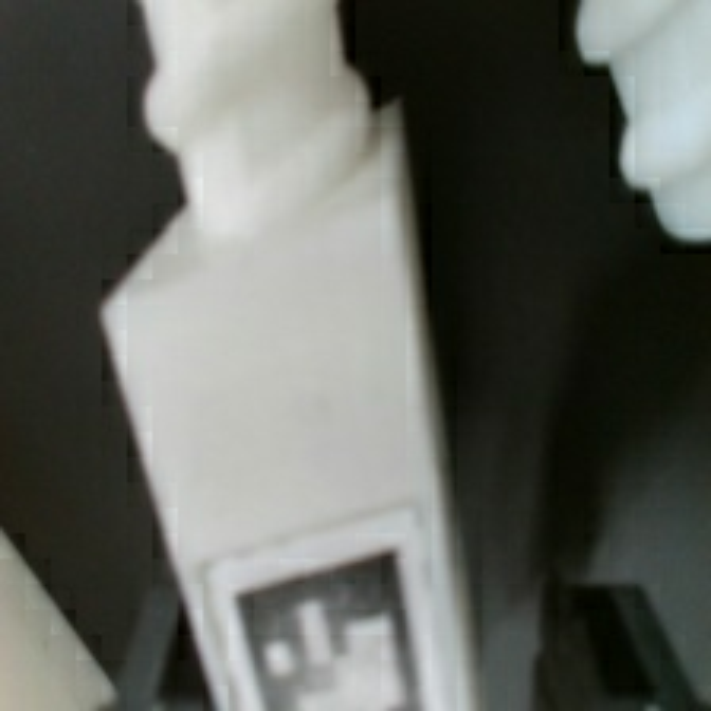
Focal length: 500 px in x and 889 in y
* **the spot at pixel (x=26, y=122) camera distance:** 7.6 centimetres.
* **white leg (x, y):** (x=303, y=382)
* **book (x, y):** Not visible.
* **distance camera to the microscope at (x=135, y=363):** Not visible.
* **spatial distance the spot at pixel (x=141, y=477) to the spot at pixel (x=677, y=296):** 9.0 centimetres.
